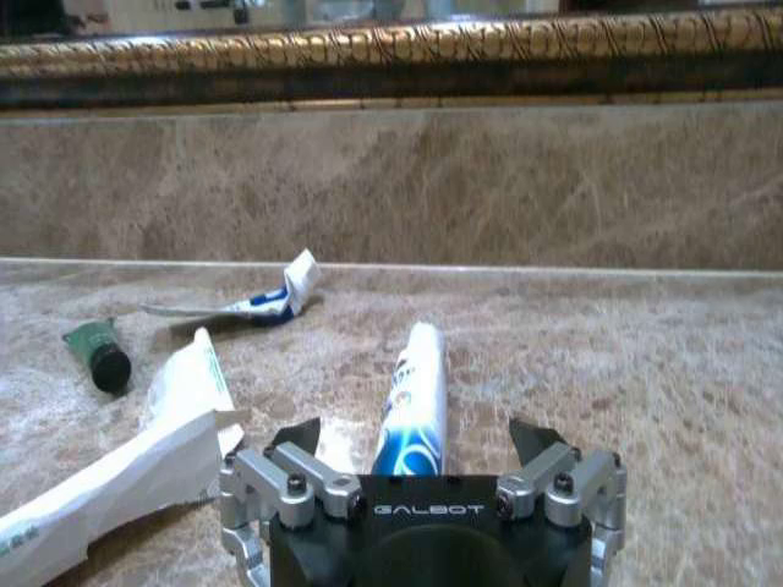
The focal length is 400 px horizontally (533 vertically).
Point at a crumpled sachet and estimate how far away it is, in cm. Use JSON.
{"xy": [263, 301], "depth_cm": 35.8}
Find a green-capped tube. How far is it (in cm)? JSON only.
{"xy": [99, 354], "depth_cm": 28.8}
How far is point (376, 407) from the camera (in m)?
0.27
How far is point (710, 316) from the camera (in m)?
0.33
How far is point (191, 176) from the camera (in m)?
0.43
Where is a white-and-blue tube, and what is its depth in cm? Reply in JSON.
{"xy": [410, 399], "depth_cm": 22.5}
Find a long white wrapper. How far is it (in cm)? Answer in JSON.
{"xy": [124, 471], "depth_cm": 19.6}
